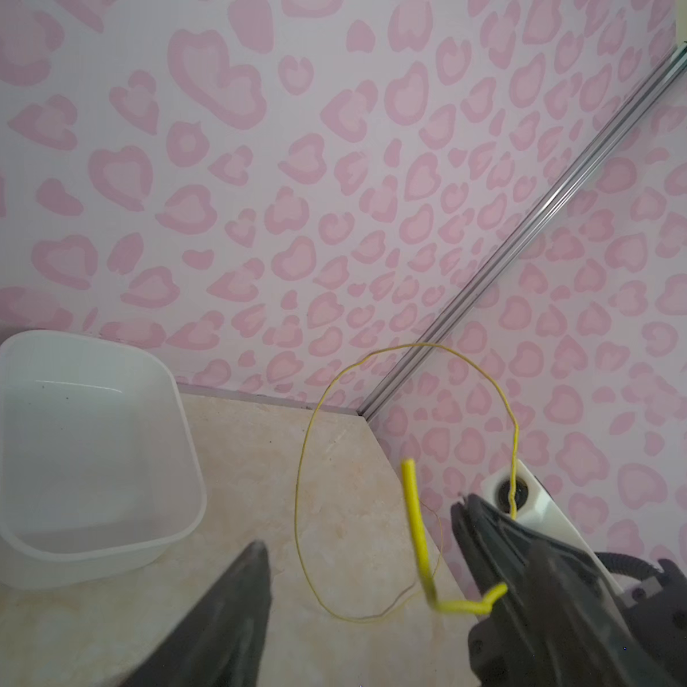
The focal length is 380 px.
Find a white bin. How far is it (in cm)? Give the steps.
Pixel: (97, 490)
Opposite edges: (90, 578), (107, 341)
Size in pixels = √((107 - 90)² + (578 - 341)²) = 238 px
Actual size ≈ 24.4 cm
Depth = focal length × actual size / size in pixels = 380 × 24.4 / 238 = 39.0 cm
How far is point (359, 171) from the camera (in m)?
0.549
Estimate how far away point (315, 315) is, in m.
0.677
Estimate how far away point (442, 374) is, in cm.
89.2
